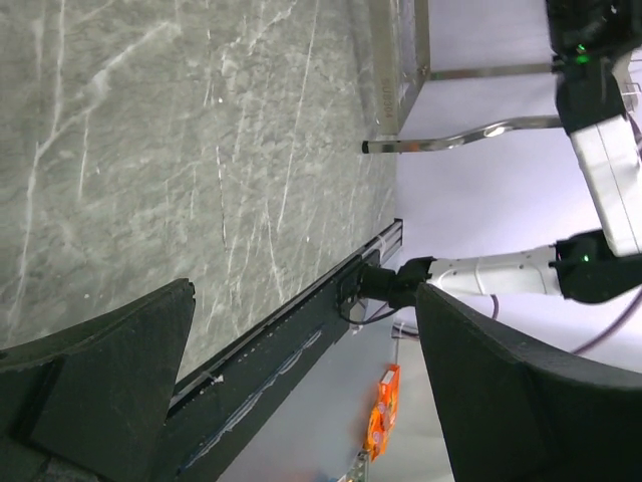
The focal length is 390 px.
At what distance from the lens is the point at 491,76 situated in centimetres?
79.9

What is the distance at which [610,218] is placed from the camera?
470 millimetres

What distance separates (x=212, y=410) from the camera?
42.0cm

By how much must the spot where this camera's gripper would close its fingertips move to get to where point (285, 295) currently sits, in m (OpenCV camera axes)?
(-0.040, 0.053, 0.381)

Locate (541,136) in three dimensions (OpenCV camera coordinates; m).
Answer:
(0.460, -0.223, 0.807)

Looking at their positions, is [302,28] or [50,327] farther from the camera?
[302,28]

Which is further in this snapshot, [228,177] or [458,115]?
[458,115]

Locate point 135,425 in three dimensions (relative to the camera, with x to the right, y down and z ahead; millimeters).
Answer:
(-48, 48, 103)

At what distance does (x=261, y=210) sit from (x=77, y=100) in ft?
0.75

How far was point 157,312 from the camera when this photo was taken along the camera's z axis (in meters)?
0.12

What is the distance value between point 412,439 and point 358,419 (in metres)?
0.32

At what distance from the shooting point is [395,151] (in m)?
0.70

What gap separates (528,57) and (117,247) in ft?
2.73

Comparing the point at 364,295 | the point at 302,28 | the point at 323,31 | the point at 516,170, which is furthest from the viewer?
the point at 516,170

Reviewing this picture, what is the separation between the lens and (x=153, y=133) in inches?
12.23

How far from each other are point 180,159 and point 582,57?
0.41m

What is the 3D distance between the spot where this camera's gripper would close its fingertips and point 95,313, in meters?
0.21

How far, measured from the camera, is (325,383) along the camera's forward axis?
68.9 centimetres

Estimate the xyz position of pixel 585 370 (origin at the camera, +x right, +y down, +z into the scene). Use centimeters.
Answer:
(4.8, 2.3, 7.1)

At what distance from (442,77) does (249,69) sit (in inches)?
22.60

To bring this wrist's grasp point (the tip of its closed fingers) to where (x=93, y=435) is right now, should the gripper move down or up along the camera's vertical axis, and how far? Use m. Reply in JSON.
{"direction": "down", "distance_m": 0.024}

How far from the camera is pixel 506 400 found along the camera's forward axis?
3.03 inches

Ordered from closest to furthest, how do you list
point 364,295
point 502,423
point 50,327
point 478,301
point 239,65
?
point 502,423 → point 50,327 → point 239,65 → point 364,295 → point 478,301

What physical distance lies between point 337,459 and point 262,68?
2.421 ft

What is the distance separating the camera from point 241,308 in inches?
17.54

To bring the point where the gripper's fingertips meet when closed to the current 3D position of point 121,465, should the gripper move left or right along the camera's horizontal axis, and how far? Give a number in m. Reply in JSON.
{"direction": "left", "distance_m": 0.043}

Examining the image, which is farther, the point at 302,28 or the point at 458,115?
the point at 458,115
